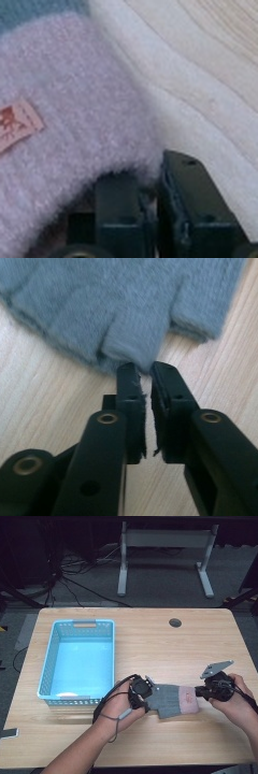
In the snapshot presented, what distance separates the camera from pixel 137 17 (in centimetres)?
15.8

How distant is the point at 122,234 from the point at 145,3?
109mm

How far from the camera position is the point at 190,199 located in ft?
0.258

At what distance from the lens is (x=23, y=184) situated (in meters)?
0.079

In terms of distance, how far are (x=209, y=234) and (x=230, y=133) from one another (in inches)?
3.16

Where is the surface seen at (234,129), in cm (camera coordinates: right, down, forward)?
(3.4, 0.0, 14.8)

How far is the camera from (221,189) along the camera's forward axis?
141mm

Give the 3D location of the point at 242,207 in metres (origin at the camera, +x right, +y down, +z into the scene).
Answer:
(0.035, 0.025, 0.140)

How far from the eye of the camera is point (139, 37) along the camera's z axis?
0.510 feet

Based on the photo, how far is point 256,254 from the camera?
69 mm

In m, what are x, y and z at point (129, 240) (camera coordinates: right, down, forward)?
(0.000, 0.018, 0.070)

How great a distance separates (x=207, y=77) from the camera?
0.153m

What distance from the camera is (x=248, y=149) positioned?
0.480ft

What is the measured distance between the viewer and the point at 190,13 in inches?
6.31

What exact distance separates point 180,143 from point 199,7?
5.1cm

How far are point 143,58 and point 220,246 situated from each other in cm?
9.3
